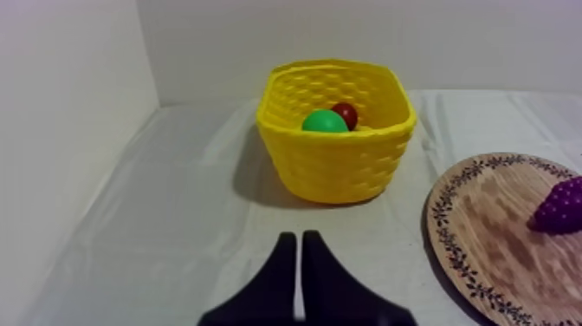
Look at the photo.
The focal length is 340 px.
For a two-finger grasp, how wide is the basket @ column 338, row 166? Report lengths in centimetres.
17.1 cm

